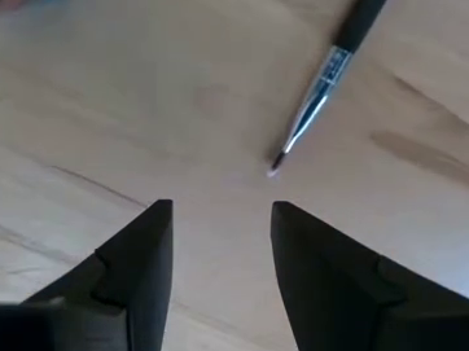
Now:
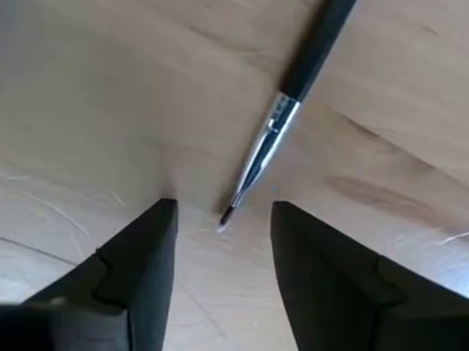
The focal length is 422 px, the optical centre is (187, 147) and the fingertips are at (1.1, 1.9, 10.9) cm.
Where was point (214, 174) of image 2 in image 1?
[267, 123]
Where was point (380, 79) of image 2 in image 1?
[427, 39]
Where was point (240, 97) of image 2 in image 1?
[295, 50]
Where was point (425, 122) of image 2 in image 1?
[466, 82]
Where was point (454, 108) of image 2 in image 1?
out of view
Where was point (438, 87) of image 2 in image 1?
out of view
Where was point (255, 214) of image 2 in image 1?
[304, 161]
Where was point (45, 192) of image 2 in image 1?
[122, 135]
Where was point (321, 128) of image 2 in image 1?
[369, 83]
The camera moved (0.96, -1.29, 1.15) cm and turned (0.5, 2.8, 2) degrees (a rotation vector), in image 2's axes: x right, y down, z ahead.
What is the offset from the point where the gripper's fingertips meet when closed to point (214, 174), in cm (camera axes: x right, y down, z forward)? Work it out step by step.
Same point in image 1: (267, 123)
Lens distortion: small
Without the rotation = (267, 123) rotated by (-0.5, -2.8, -2) degrees = (245, 124)
Shift in y = 124 - 174 = -50 px
Pixels from centre = 124 - 147 = -23 px
Depth = (focal length * move down - pixels from centre * move ahead) / shift = (422 * (-1.29) - (-23) * 1.15) / (-50) = (-544.38 - (-26.45)) / (-50) = -517.93 / (-50) = 10.4 cm
Right of the camera = (x - centre x) * depth / focal length = (214 - 187) * 10.4 / 422 = 0.7 cm
Down from the camera = (y - centre y) * depth / focal length = (174 - 147) * 10.4 / 422 = 0.7 cm
Offset = (right, down, depth) - fingertips = (0.7, 0.7, 10.4) - (1.1, 1.9, 10.9) = (-0.4, -1.2, -0.5) cm
Is that point where the fingertips would close? maybe
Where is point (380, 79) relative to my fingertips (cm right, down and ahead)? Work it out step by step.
Same point in image 1: (427, 39)
Lens distortion: small
Without the rotation = (427, 39) rotated by (-0.5, -2.8, -2) degrees = (396, 38)
Shift in y = 38 - 79 = -41 px
Pixels from centre = 38 - 147 = -109 px
Depth = (focal length * move down - pixels from centre * move ahead) / shift = (422 * (-1.29) - (-109) * 1.15) / (-41) = (-544.38 - (-125.35)) / (-41) = -419.03 / (-41) = 10.2 cm
Right of the camera = (x - centre x) * depth / focal length = (380 - 187) * 10.2 / 422 = 4.7 cm
Down from the camera = (y - centre y) * depth / focal length = (79 - 147) * 10.2 / 422 = -1.6 cm
Offset = (right, down, depth) - fingertips = (4.7, -1.6, 10.2) - (1.1, 1.9, 10.9) = (3.6, -3.5, -0.7) cm
Is that point where the fingertips would close? no
